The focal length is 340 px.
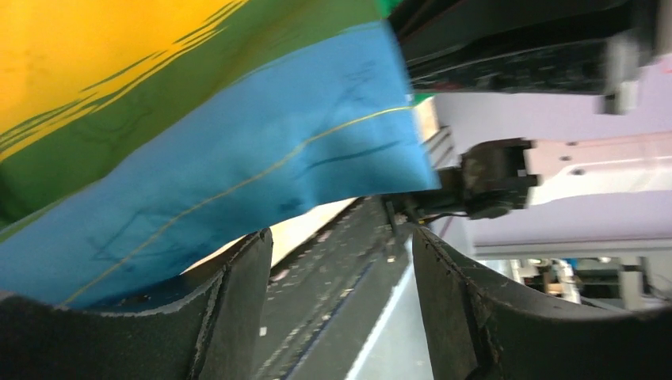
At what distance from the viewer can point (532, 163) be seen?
379 millimetres

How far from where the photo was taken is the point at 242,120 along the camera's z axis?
0.084 m

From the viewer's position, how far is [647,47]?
0.123 metres

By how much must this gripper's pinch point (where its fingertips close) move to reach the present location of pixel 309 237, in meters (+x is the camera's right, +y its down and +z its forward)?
(-0.026, 0.019, 0.127)

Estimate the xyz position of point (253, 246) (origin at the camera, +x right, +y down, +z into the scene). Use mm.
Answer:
(-31, 20, 121)

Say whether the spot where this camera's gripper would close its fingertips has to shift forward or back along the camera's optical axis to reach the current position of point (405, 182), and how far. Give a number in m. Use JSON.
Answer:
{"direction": "back", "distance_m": 0.058}

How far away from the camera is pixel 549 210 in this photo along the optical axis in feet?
2.269

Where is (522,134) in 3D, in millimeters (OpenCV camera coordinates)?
(368, -114, 691)

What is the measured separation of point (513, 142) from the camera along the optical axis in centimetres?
39.7

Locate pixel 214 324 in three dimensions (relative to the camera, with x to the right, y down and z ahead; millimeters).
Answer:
(-32, 33, 85)

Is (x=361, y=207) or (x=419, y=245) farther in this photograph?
(x=361, y=207)

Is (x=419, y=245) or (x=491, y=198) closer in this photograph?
(x=419, y=245)

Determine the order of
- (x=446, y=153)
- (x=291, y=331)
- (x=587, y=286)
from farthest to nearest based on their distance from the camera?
1. (x=587, y=286)
2. (x=446, y=153)
3. (x=291, y=331)

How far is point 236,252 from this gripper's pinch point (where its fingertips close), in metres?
0.053

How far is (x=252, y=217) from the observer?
0.093 m

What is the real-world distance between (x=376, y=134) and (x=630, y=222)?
0.768 m

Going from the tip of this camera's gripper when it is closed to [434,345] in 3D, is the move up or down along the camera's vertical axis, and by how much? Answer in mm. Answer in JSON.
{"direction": "down", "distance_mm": 34}

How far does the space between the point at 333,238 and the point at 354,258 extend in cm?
3.8

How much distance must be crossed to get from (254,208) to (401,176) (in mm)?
40

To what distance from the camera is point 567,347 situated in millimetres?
49

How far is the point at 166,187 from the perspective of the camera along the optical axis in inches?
3.25

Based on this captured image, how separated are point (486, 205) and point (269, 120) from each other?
14.52 inches

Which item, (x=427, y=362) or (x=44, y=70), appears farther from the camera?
(x=427, y=362)

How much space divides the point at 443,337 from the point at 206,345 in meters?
0.069

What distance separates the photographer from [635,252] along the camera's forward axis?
2.082ft

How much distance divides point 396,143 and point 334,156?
0.016 meters

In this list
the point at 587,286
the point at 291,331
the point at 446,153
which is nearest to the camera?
the point at 291,331
